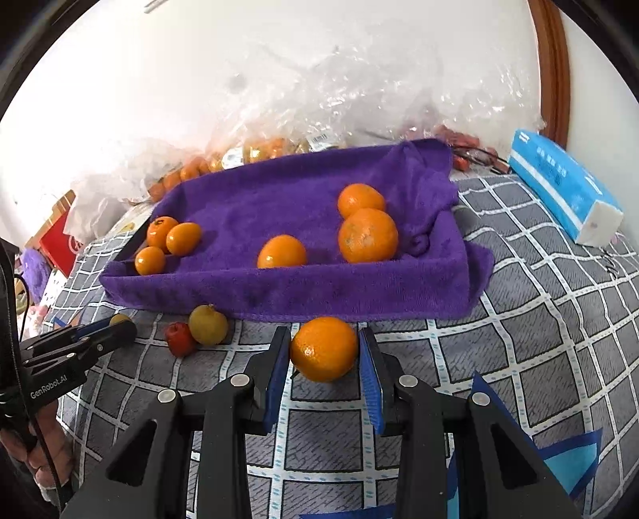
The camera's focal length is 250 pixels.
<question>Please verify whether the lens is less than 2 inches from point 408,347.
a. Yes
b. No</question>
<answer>b</answer>
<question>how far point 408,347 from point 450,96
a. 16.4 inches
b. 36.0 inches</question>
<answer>a</answer>
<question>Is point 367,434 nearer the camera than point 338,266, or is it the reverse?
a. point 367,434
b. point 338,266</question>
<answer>a</answer>
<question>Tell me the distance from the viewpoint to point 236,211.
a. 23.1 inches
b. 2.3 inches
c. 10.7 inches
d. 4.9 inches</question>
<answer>c</answer>
